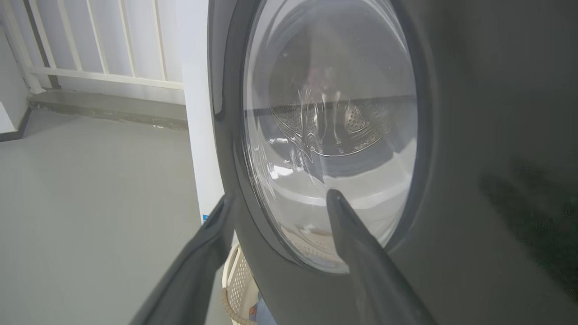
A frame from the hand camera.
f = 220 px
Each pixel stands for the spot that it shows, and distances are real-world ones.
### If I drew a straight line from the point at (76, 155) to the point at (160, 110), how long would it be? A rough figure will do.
45 cm

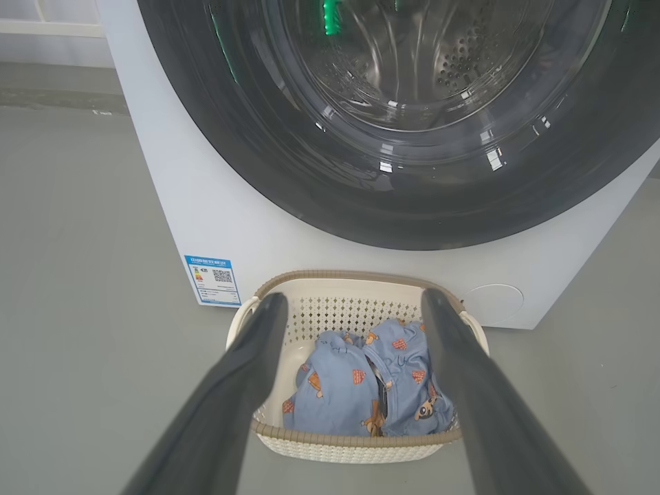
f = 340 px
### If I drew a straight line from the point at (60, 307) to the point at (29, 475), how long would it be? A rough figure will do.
26 cm

